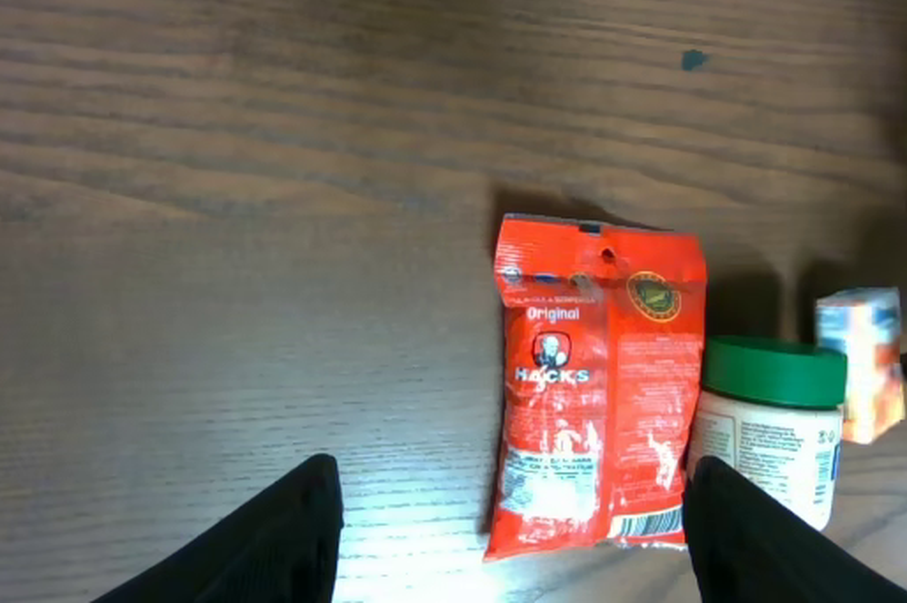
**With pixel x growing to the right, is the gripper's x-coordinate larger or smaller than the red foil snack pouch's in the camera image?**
smaller

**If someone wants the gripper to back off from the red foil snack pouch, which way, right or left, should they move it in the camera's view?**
left

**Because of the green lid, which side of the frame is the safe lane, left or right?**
left

